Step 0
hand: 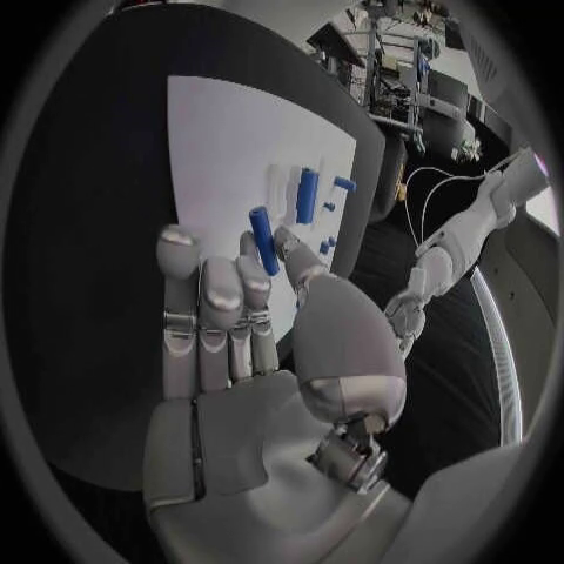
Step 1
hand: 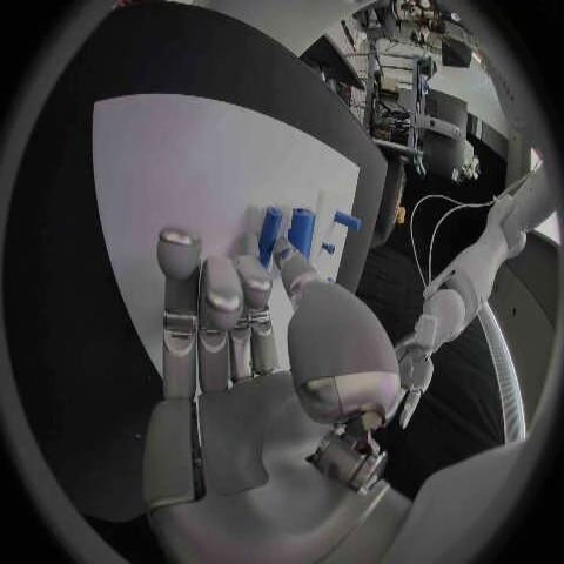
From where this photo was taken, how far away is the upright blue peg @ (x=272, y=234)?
~13.8cm
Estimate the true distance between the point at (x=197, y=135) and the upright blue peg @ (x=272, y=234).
~8.8cm
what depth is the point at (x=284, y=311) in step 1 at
~23.7cm
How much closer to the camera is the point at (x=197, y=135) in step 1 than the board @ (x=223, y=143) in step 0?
3.9cm
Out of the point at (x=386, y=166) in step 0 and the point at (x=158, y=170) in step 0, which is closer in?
the point at (x=158, y=170) in step 0
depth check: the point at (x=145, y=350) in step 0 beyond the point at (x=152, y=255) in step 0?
yes
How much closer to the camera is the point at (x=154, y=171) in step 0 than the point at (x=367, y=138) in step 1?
16.8cm
